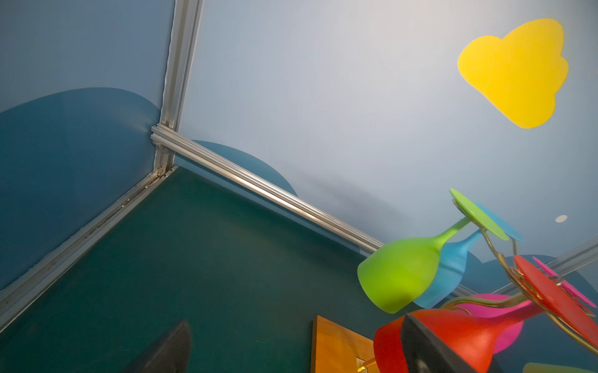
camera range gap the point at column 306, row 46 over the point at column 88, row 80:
120mm
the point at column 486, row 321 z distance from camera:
189mm
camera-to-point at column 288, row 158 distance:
551mm
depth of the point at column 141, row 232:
373mm
